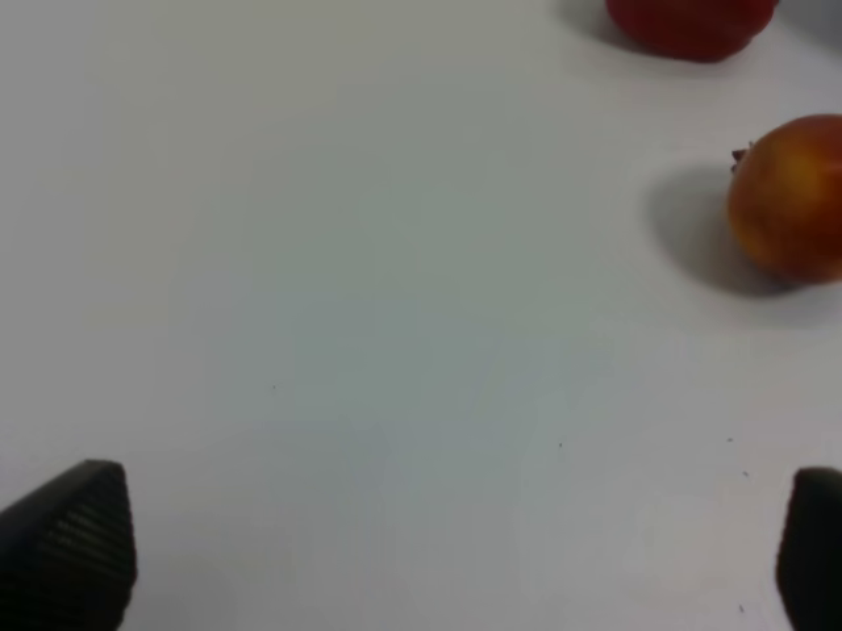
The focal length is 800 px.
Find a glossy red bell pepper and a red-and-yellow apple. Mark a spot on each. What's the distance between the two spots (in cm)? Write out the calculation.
Glossy red bell pepper: at (691, 23), depth ≈ 47.1 cm
Red-and-yellow apple: at (791, 199), depth ≈ 36.9 cm
Gap in the image plane ≈ 11.7 cm
Depth gap = 47.1 - 36.9 = 10.2 cm
Distance = √(gap in the image plane² + depth gap²) = √(11.7² + 10.2²) = 15.5 cm
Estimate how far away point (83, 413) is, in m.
0.368
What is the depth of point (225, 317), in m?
0.396
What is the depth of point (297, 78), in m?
0.491
